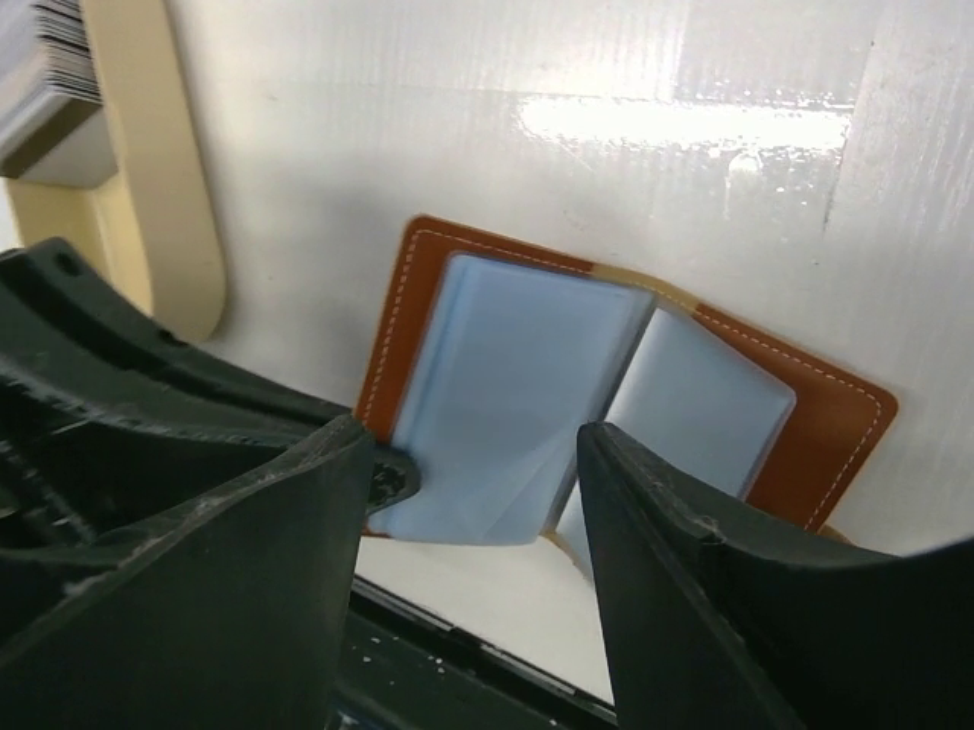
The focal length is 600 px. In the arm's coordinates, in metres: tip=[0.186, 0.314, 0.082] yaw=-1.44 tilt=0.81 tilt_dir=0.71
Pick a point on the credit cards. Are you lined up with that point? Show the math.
Credit cards: pixel (54, 75)
Spot straight below the gripper: (511, 413)
Gap right in the picture ≈ -0.198 m
Gap up in the picture ≈ 0.108 m
Picture right, in the arm's axes = (cos(yaw), sin(yaw)) = (cos(-1.44), sin(-1.44)) = (0.130, -0.991)
Picture up, in the arm's axes = (-sin(yaw), cos(yaw)) = (0.991, 0.130)
Move = gap right · picture right + gap up · picture up = -0.198 · (0.130, -0.991) + 0.108 · (0.991, 0.130) = (0.081, 0.210) m
Target = tip + move = (0.186, 0.314) + (0.081, 0.210) = (0.267, 0.524) m
Length of the move = √(0.081² + 0.210²) = 0.225 m
Lined up (within 0.02 m)? 0.225 ≥ 0.02, so no
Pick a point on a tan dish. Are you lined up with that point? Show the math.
Tan dish: pixel (152, 183)
Spot straight below the gripper: (511, 413)
Gap right in the picture ≈ -0.181 m
Gap up in the picture ≈ 0.068 m
Picture right, in the arm's axes = (cos(yaw), sin(yaw)) = (cos(-1.44), sin(-1.44)) = (0.130, -0.991)
Picture up, in the arm's axes = (-sin(yaw), cos(yaw)) = (0.991, 0.130)
Move = gap right · picture right + gap up · picture up = -0.181 · (0.130, -0.991) + 0.068 · (0.991, 0.130) = (0.044, 0.188) m
Target = tip + move = (0.186, 0.314) + (0.044, 0.188) = (0.230, 0.502) m
Length of the move = √(0.044² + 0.188²) = 0.193 m
Lined up (within 0.02 m)? 0.193 ≥ 0.02, so no
